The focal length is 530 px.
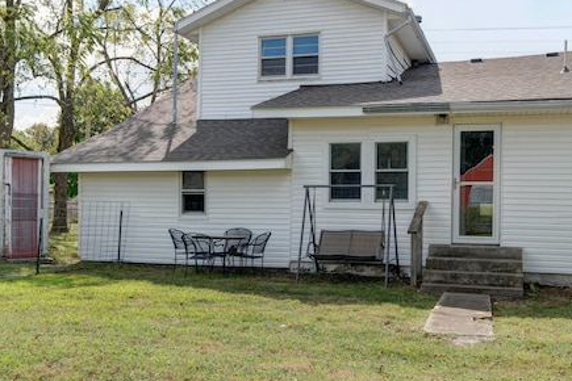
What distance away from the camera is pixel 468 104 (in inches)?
354

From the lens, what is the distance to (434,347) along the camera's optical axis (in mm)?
5181

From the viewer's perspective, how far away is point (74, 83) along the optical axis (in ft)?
66.3

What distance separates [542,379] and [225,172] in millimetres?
8306

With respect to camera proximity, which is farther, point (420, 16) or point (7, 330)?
point (420, 16)

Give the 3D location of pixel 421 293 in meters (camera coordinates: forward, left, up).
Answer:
(8.48, -2.19, -1.67)

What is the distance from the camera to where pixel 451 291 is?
27.8 feet

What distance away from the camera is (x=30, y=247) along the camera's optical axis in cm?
1335

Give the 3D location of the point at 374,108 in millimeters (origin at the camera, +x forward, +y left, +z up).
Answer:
(9547, -1581, 1465)

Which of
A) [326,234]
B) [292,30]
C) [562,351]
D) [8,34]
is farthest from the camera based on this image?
[8,34]

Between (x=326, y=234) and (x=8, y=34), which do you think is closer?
(x=326, y=234)

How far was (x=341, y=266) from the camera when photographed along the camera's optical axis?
10.2m

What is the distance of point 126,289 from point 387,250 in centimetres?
455

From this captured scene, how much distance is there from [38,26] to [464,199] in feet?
50.9

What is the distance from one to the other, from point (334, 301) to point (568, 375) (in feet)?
12.6

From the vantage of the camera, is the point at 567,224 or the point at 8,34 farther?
the point at 8,34

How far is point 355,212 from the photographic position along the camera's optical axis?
10296mm

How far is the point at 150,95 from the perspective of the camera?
23.9 meters

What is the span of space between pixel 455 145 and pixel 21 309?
7.46 metres

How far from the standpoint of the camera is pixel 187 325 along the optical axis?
6.11m

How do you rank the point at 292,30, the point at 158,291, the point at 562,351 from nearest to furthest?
the point at 562,351
the point at 158,291
the point at 292,30

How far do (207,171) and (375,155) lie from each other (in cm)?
376

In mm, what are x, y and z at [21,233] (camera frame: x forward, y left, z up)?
(13299, 6460, -1058)
